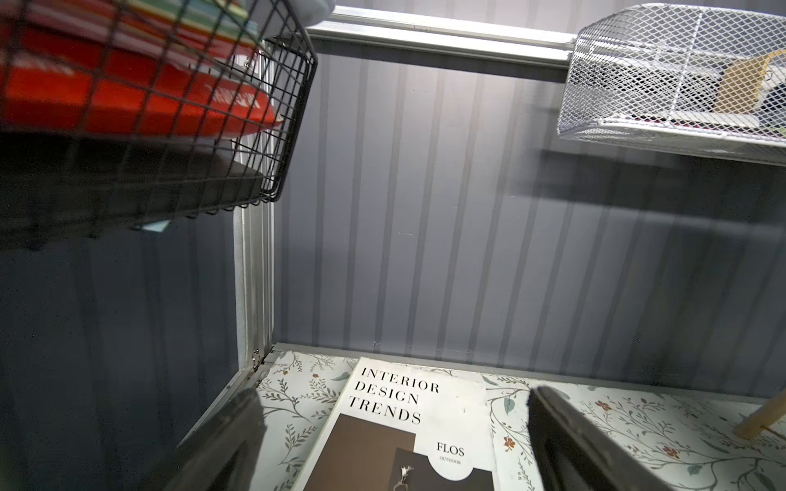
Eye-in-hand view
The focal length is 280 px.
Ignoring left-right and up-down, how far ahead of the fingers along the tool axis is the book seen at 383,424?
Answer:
11.4 cm
